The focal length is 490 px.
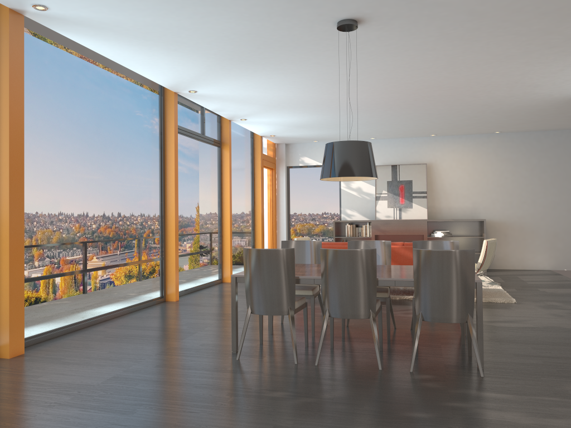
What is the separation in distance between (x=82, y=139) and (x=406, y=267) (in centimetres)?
389

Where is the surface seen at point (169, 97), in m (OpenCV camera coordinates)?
(-1.75, -1.69, 7.46)

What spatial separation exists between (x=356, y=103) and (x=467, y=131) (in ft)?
13.4

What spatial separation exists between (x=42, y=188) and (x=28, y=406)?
2501mm

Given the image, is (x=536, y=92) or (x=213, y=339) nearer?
(x=213, y=339)

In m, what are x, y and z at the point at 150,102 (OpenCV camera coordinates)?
(-1.95, -1.54, 7.14)

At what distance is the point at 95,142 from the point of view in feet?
19.4

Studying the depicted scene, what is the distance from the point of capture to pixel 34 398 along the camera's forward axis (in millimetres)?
3399

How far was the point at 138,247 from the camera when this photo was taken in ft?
22.2

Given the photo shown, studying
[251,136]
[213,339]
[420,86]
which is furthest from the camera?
[251,136]

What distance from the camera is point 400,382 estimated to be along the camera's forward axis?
365cm

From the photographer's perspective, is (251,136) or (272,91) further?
(251,136)

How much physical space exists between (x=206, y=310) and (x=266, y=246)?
18.2ft

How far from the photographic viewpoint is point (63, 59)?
17.8 feet

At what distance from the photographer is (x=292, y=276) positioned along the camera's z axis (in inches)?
168

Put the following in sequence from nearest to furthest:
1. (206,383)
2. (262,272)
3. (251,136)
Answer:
(206,383)
(262,272)
(251,136)

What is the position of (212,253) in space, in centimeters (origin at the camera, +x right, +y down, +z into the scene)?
(-136, 82, 918)

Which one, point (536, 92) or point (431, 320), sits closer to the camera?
point (431, 320)

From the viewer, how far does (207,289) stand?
8.62 m

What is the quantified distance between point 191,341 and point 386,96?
4945 mm

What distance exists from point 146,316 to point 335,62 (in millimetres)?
3976

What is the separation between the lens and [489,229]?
11.5m

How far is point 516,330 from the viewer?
527 centimetres
